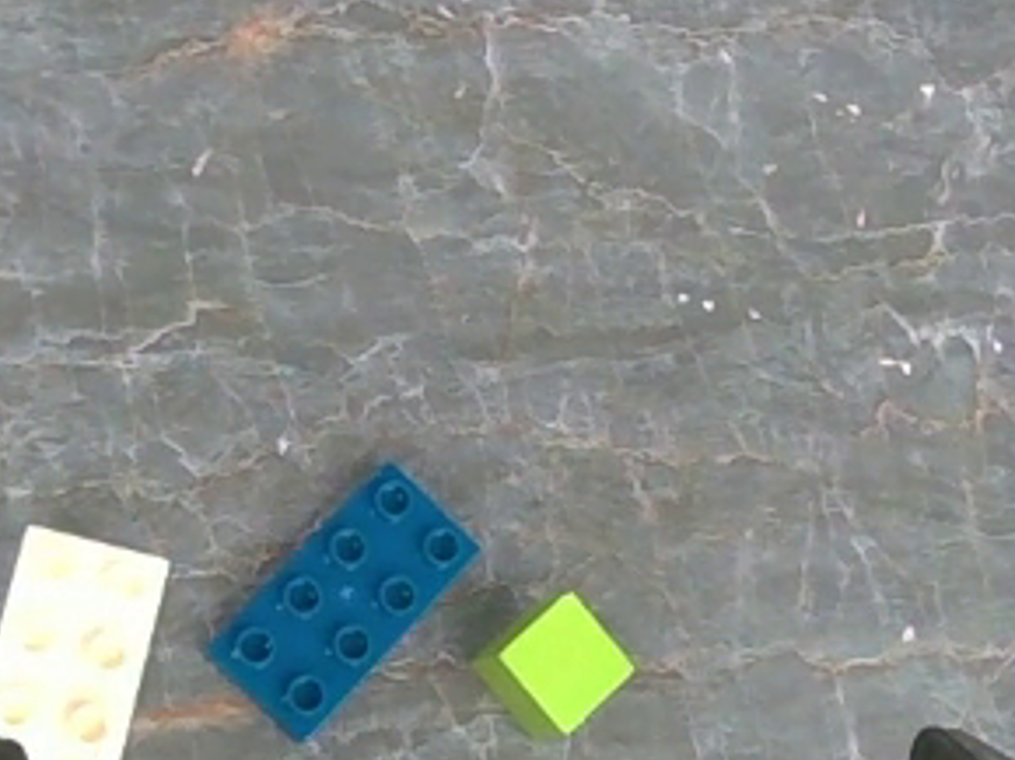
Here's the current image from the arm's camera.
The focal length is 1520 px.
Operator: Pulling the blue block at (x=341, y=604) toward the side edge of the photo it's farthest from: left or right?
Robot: right
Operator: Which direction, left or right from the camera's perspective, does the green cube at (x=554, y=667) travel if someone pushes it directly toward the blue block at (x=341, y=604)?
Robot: left
